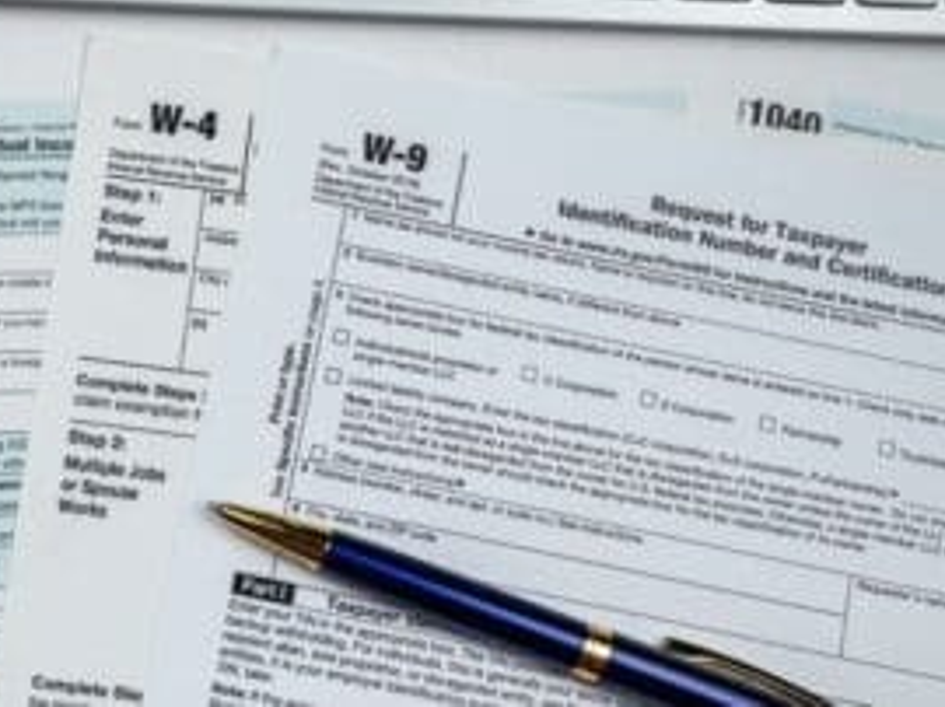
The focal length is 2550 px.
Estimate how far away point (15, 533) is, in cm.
50.0
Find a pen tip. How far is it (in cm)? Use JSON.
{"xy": [278, 533], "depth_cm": 49.5}
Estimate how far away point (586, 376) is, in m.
0.505
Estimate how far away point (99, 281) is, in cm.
50.5
